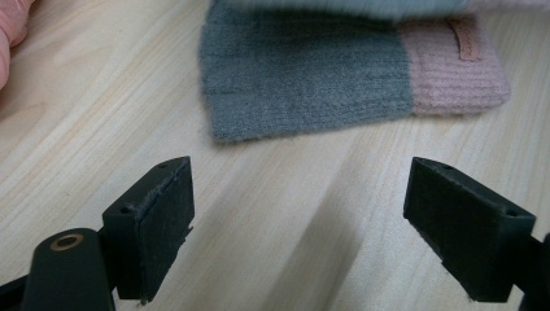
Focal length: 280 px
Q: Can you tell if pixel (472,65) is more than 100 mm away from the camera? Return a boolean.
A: true
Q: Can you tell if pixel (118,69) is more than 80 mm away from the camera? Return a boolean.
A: true
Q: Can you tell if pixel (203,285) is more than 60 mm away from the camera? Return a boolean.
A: true
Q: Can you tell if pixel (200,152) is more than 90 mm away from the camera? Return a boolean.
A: true
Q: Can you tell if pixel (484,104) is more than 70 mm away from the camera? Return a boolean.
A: true
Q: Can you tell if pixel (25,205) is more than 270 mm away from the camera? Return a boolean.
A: false
